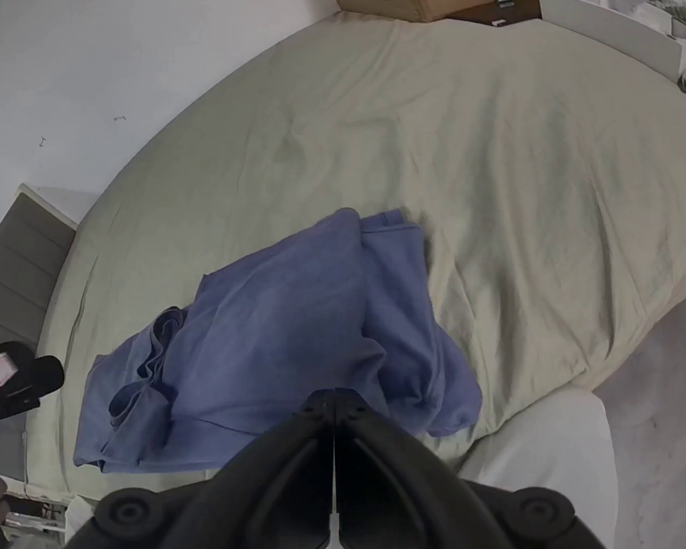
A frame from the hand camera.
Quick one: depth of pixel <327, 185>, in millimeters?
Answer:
Looks like 288 millimeters.
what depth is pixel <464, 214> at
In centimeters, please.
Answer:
20.9 centimeters or so.
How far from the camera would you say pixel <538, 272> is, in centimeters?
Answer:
I'd say 16.6 centimeters.
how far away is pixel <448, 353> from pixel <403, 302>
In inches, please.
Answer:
It's about 1.7 inches.
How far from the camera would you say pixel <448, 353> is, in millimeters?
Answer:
Roughly 161 millimeters from the viewpoint.
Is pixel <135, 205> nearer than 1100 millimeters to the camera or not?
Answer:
Yes
